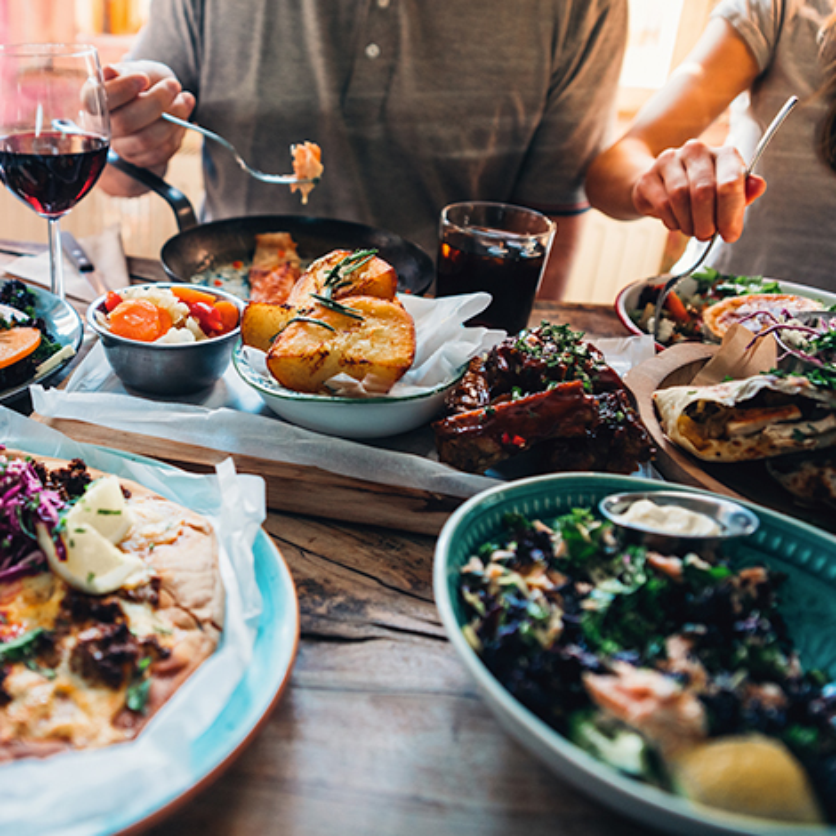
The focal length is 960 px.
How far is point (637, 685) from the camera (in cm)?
40.4
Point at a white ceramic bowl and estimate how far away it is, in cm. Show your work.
Location: (344, 408)
Endpoints: (242, 379), (434, 417)
Span in pixels = sqrt((434 - 242)^2 + (417 - 379)^2) = 196 px
True span: about 12.1 cm
Distance from the camera = focal length * true span / span in pixels = 960 * 12.1 / 196 = 59.3 cm
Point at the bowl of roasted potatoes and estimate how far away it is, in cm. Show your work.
Location: (338, 351)
Endpoints: (249, 303), (434, 415)
Span in pixels = sqrt((434 - 249)^2 + (415 - 303)^2) = 216 px
True span: about 13.4 cm
Distance from the camera = focal length * true span / span in pixels = 960 * 13.4 / 216 = 59.6 cm
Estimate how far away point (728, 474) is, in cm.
58.8
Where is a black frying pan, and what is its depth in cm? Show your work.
Location: (246, 230)
Endpoints: (107, 159), (431, 262)
Span in pixels = sqrt((431 - 107)^2 + (262 - 159)^2) = 340 px
True span: about 30.8 cm
Distance from the camera = focal length * true span / span in pixels = 960 * 30.8 / 340 = 87.0 cm
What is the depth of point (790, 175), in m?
1.039
